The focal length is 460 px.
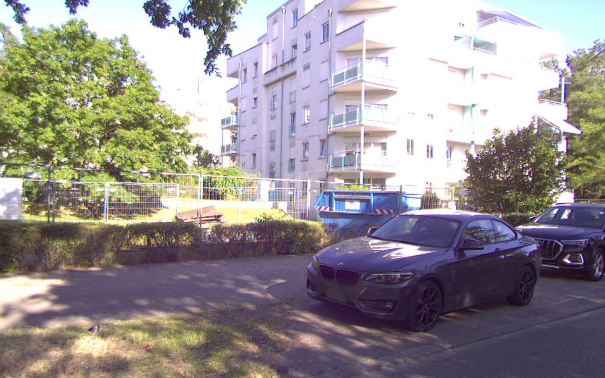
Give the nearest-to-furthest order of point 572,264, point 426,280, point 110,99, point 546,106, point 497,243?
point 426,280 < point 497,243 < point 572,264 < point 110,99 < point 546,106

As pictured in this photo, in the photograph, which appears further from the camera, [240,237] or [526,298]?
[240,237]

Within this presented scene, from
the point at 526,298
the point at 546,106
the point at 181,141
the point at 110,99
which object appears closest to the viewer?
the point at 526,298

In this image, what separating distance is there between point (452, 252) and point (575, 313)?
8.14 ft

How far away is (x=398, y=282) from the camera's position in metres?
5.61

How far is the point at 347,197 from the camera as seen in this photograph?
1777cm

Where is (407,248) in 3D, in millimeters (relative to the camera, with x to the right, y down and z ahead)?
(1363, 760, 6168)

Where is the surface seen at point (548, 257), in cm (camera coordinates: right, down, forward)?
(523, 142, 1031)

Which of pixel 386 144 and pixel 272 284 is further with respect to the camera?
pixel 386 144

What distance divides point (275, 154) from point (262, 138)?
270 centimetres

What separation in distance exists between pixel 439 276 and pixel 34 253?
287 inches

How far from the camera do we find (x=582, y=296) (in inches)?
325

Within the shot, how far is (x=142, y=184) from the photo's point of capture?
23616mm

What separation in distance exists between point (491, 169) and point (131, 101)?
61.5 feet

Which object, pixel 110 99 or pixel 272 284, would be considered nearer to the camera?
pixel 272 284

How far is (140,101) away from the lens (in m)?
27.0

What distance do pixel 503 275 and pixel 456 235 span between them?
4.06 ft

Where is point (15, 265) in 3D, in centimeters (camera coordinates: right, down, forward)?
(-543, 139, 819)

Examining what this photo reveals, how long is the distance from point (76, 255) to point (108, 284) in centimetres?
227

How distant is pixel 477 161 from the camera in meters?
23.2

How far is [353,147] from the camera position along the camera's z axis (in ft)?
109

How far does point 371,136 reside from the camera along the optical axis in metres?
32.7

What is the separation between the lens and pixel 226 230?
10883mm
